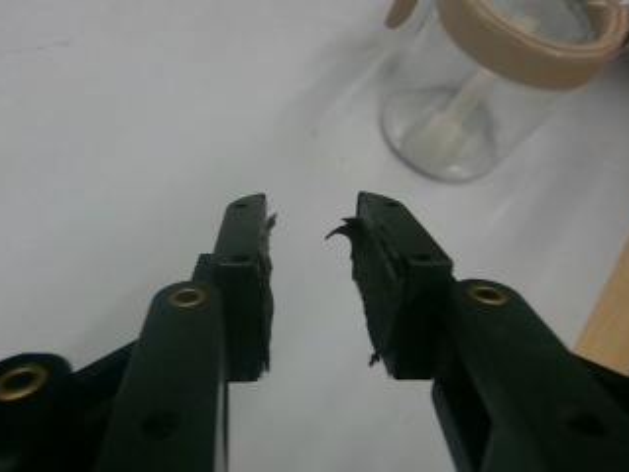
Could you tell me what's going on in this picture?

A black two-jaw gripper with ragged inner pads is open above a white surface, with a clear tan-rimmed jar holding a pale spoon-like utensil at the upper right.

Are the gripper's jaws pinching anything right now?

No, nothing is between them.

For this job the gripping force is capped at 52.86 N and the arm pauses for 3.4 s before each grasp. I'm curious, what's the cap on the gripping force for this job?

52.86 N

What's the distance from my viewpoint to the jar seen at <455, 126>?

22.7cm

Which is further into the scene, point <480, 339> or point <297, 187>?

Point <297, 187>

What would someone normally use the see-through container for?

Storing food or seasonings

